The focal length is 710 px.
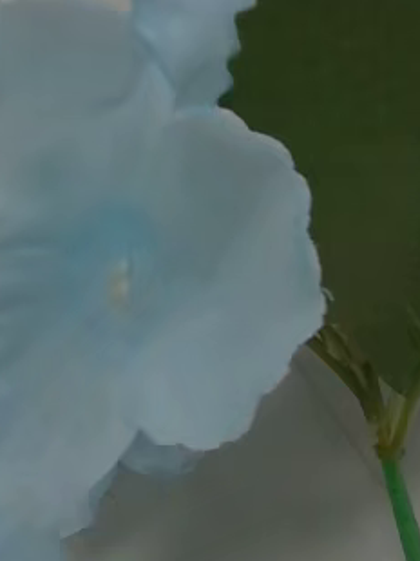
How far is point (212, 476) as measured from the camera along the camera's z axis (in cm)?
17.9

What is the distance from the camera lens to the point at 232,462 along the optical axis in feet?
0.60

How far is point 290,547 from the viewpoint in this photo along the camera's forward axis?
0.581 ft

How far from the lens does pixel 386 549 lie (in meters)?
0.18

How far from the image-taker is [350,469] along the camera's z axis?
0.19 metres

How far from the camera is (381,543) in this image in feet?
0.60

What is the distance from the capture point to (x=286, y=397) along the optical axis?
0.19 m

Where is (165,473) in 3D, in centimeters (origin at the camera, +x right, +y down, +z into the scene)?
(-1.1, 4.8, 17.3)

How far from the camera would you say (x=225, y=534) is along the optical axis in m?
0.17

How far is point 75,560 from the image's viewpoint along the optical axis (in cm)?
16.6
